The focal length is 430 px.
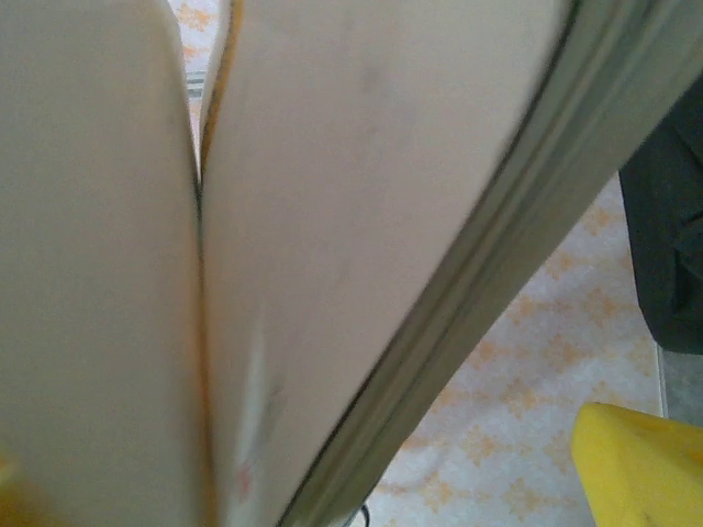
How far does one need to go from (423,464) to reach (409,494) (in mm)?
48

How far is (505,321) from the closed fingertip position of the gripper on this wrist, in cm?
62.9

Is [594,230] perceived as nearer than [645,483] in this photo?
No

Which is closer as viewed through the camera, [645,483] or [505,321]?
[645,483]

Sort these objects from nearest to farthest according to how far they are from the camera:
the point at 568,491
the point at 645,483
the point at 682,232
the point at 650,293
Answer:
the point at 645,483 → the point at 682,232 → the point at 650,293 → the point at 568,491

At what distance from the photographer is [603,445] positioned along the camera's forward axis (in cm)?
8.1

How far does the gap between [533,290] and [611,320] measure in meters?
0.121

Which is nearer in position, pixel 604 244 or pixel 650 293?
pixel 650 293

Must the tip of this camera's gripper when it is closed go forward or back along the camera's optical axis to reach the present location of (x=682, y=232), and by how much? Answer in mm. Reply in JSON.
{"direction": "forward", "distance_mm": 231}

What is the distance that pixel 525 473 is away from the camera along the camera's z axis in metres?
0.631

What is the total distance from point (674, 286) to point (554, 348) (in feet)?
1.107

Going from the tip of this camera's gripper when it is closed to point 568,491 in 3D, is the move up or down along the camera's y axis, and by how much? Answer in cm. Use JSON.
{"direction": "down", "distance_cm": 30.2}

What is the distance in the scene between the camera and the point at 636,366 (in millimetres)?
633

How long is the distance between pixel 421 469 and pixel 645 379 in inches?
14.12

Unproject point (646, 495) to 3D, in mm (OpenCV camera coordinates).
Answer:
(48, 39, 70)

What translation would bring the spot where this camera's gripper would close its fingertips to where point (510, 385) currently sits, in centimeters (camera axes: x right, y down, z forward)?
(23.6, 15.8, 56.2)

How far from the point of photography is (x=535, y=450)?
2.082 ft

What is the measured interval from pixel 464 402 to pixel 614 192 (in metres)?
0.411

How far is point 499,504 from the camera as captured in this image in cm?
62.9

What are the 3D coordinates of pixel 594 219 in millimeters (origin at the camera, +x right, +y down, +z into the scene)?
(381, -65, 680)

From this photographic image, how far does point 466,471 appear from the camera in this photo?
643 mm

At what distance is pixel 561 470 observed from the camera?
0.625 meters

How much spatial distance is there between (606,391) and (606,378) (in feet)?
0.063

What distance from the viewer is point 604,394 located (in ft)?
2.078

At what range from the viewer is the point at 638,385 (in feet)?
2.061

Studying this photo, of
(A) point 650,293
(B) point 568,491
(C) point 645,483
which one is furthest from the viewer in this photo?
(B) point 568,491

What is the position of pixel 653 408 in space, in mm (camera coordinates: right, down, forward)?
(433, 218, 620)
